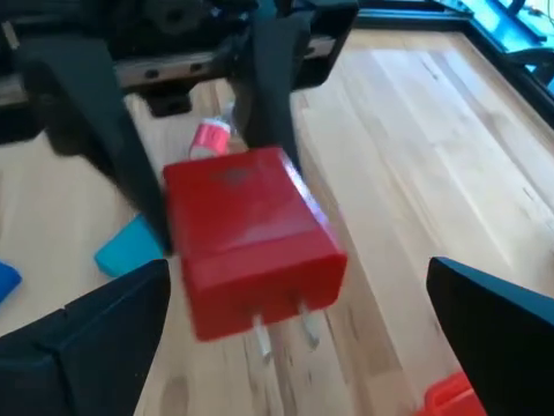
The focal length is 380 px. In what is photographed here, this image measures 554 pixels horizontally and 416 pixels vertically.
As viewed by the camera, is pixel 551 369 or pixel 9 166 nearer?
pixel 551 369

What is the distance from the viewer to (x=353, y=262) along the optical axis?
30.4cm

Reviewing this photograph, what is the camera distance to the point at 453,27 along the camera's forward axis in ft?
1.898

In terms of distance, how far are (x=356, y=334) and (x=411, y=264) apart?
3.28 inches

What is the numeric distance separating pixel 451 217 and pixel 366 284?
12.0 centimetres

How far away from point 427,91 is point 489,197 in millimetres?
168

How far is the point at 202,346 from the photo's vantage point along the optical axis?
246 mm

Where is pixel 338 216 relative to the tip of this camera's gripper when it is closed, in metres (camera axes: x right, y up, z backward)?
(0.045, 0.011, -0.221)

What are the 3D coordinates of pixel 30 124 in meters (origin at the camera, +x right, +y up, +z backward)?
(-0.105, 0.036, -0.157)

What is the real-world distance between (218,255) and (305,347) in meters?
0.184

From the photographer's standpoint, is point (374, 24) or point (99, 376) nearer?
point (99, 376)

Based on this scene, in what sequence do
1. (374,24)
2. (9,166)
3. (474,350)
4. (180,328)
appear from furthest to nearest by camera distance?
(374,24), (9,166), (180,328), (474,350)

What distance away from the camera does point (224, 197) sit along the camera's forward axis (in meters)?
0.113

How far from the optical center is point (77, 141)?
0.150 meters

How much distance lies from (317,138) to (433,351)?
8.80 inches

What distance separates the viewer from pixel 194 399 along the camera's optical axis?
22.7 cm

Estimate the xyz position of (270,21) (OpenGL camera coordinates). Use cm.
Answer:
(-0.3, 7.5, -14.9)

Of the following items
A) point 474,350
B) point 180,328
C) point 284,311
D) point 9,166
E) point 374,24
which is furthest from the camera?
point 374,24

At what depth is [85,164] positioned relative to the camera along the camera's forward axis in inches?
12.60

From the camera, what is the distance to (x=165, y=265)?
0.102 meters

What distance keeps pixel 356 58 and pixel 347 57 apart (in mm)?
11

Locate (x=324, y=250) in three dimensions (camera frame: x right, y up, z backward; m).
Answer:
(0.013, -0.011, -0.099)

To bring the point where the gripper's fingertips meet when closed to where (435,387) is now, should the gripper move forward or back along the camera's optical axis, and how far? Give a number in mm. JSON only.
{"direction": "forward", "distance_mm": 89}

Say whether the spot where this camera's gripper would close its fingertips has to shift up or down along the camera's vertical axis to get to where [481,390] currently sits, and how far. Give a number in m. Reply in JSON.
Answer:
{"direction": "down", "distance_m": 0.023}

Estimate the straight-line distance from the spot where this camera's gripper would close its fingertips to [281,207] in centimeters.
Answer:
2.0

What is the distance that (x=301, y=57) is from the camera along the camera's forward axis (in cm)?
17.1

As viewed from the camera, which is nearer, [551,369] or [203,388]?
[551,369]
